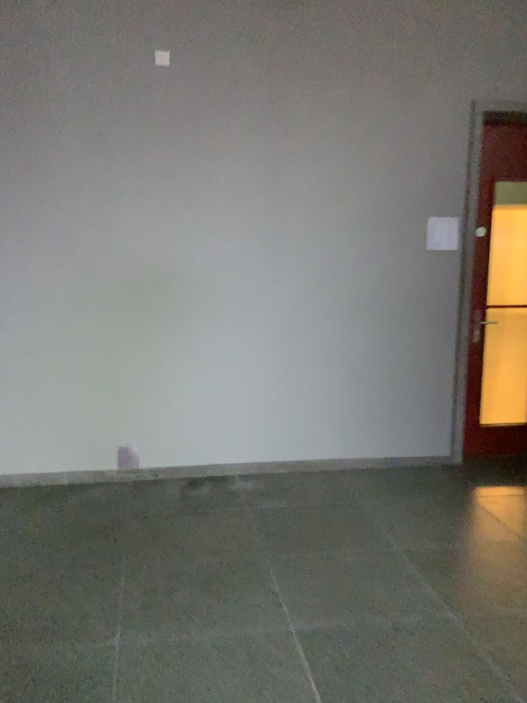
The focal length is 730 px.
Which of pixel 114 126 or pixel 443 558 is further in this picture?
pixel 114 126

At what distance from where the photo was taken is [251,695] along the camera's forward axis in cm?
248

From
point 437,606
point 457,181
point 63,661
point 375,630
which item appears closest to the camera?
point 63,661

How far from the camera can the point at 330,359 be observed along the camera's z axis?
4885mm

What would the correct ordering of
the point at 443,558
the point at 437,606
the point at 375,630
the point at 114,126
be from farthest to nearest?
the point at 114,126 → the point at 443,558 → the point at 437,606 → the point at 375,630

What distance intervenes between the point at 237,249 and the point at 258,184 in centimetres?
43

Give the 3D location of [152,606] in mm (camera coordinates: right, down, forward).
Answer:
(-467, 1073, 3084)

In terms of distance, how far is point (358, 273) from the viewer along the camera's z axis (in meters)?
4.82

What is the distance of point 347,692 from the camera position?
2.50 m

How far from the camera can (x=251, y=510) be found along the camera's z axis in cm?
422

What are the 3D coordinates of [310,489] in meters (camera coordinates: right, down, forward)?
(0.29, 0.87, 4.58)

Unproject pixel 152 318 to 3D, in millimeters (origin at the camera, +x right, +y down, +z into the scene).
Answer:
(-704, -210, 4666)

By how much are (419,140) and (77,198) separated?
86.9 inches

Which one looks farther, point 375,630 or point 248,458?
point 248,458

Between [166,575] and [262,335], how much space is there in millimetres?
1870

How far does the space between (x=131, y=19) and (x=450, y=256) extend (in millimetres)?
2479

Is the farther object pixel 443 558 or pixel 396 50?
pixel 396 50

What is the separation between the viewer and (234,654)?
8.95ft

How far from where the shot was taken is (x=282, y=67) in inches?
179

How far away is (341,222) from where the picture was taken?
4.76m

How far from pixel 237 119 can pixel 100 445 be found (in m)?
2.23

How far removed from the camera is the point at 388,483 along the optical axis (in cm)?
470

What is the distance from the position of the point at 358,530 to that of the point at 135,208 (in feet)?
7.68
